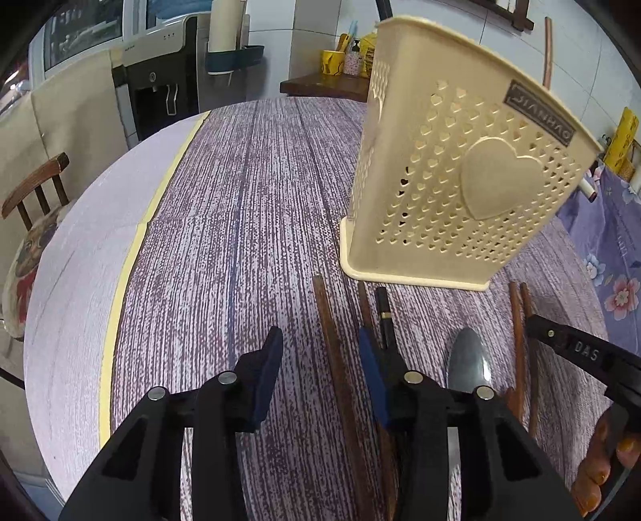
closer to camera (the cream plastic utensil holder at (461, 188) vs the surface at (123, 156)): the cream plastic utensil holder at (461, 188)
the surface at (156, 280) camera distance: 14.8 centimetres
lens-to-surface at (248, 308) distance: 14.7 centimetres
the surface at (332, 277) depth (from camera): 16.8 centimetres
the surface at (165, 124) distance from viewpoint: 56.9 centimetres
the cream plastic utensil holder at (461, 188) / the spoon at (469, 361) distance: 9.9 centimetres
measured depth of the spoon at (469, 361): 12.1 centimetres
